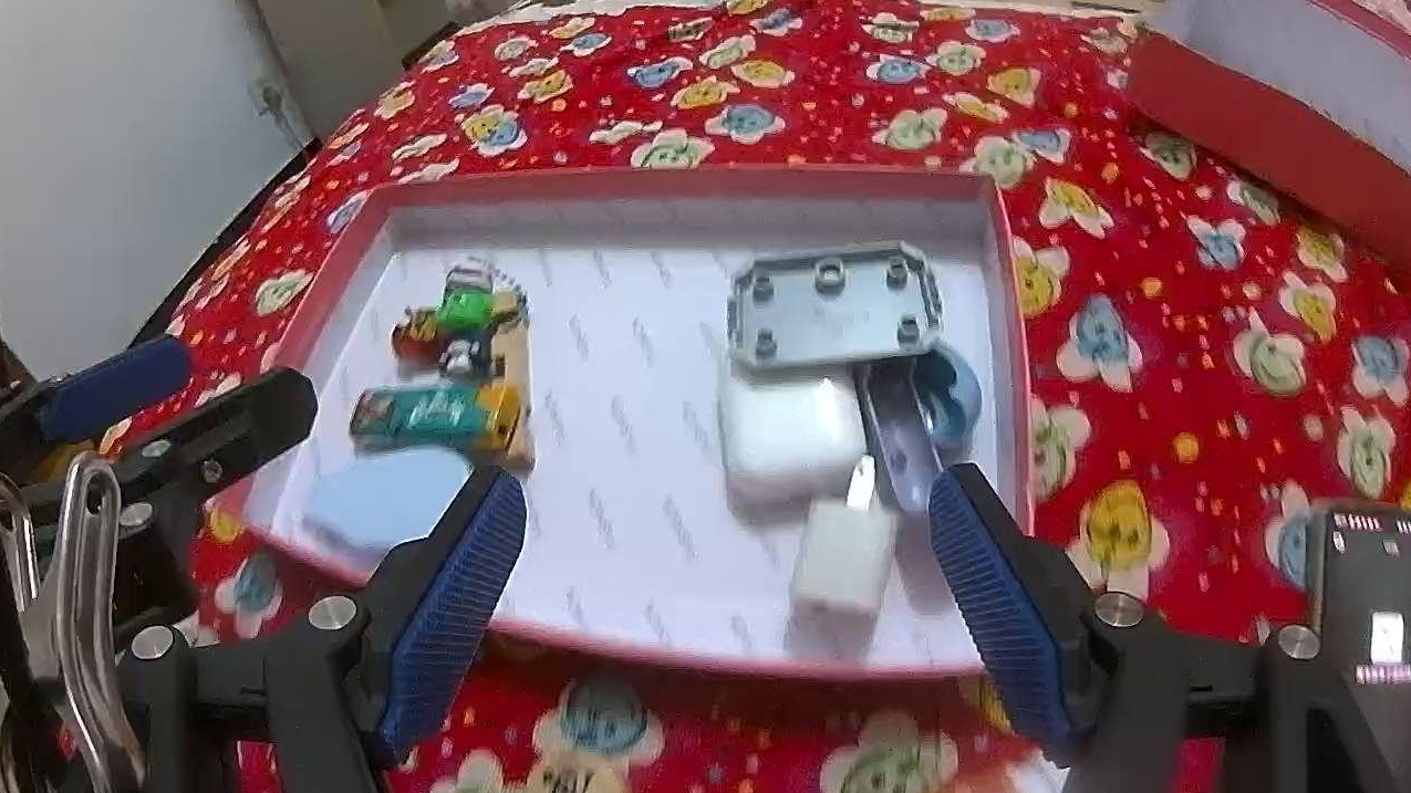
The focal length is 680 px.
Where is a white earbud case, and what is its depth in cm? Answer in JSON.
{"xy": [791, 430], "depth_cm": 20.1}
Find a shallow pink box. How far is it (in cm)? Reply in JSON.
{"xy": [684, 188], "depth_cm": 27.2}
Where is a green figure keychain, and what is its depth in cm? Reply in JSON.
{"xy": [465, 311], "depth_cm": 25.0}
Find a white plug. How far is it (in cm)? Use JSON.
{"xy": [846, 553], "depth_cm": 17.2}
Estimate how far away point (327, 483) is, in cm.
22.0
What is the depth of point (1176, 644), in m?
0.062
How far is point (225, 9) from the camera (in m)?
1.090
